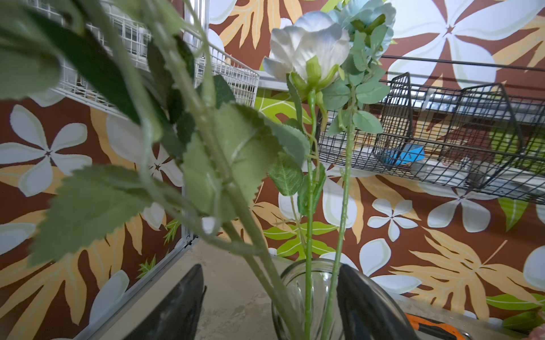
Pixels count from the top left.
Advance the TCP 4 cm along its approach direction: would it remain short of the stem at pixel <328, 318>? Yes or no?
no
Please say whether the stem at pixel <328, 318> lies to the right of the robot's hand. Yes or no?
yes
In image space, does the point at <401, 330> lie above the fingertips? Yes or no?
no
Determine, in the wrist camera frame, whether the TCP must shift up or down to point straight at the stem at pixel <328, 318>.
down
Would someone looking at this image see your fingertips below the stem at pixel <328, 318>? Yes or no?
no
